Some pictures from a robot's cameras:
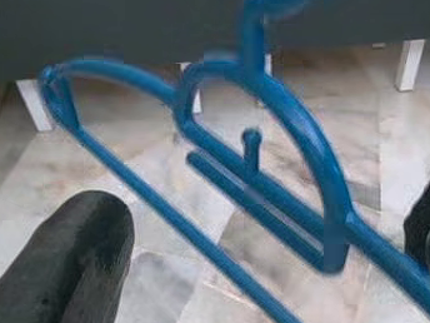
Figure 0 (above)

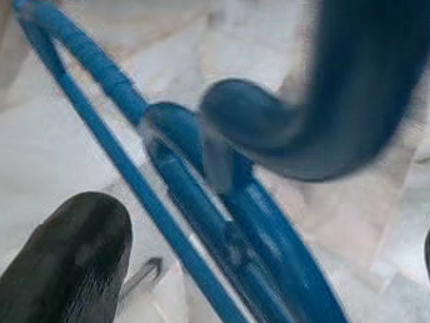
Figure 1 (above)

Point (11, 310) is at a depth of 0.064 meters.
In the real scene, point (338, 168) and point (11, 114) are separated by 1.118 meters, point to point.
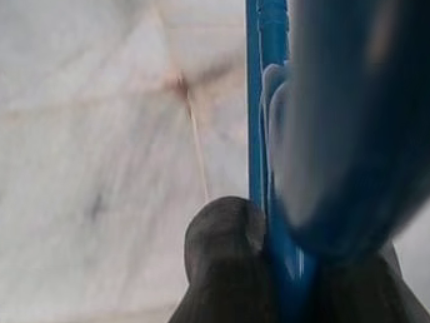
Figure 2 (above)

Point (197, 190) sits 0.716 meters from the camera.
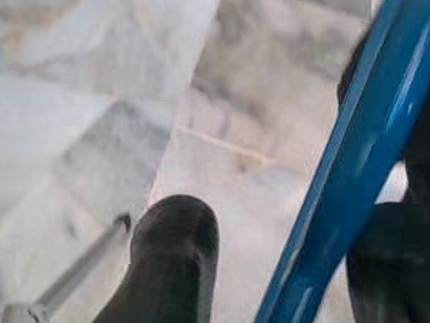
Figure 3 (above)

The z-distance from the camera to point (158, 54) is 1.029 meters.
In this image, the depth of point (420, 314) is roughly 0.064 meters.
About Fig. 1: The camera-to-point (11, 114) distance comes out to 1.087 meters.
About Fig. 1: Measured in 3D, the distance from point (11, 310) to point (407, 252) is 0.874 meters.
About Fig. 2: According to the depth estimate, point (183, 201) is 0.716 meters from the camera.
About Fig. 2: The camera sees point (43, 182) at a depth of 0.757 meters.
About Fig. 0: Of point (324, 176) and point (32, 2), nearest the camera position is point (324, 176).
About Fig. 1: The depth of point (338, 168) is 0.065 meters.
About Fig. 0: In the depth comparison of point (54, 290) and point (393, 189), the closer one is point (54, 290).
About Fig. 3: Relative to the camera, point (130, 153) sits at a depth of 0.951 meters.
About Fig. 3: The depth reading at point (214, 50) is 1.006 meters.
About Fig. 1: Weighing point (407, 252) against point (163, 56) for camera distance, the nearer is point (407, 252).
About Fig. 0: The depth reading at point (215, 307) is 0.934 meters.
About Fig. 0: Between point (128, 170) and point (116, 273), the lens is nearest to point (116, 273).
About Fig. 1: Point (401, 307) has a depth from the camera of 0.795 meters.
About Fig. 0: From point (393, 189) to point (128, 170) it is 0.961 meters.
